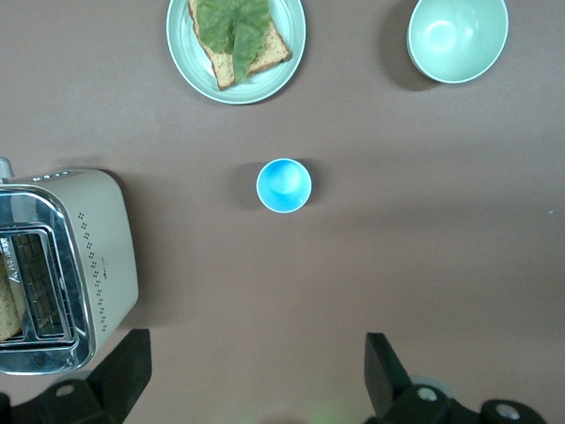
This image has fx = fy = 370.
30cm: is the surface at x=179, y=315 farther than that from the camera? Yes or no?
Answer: yes
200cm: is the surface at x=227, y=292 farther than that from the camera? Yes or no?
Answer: no
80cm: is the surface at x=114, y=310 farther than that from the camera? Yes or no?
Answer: no
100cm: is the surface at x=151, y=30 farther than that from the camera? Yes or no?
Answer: no
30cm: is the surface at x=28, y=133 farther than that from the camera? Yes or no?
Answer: yes
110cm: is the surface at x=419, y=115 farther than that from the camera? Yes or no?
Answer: no
